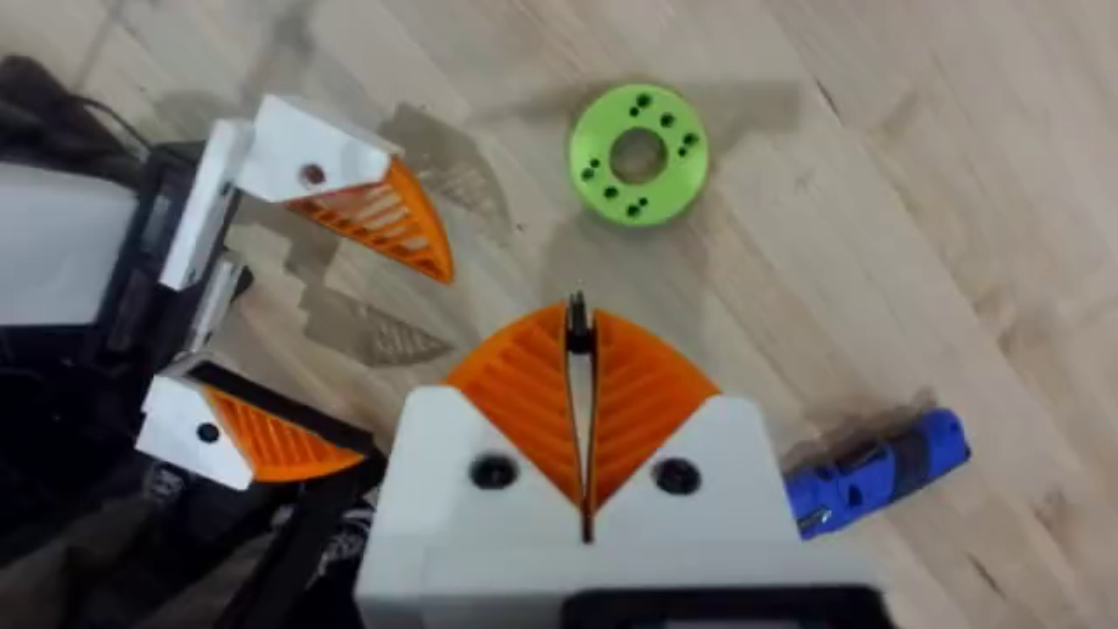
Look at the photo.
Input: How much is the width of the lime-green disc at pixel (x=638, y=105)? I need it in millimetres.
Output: 88 millimetres
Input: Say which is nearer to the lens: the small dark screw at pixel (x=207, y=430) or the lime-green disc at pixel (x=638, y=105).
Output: the small dark screw
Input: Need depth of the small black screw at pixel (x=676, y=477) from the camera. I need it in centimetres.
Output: 13.3 centimetres
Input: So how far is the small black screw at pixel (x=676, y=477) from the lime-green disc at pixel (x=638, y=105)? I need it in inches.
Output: 12.3 inches
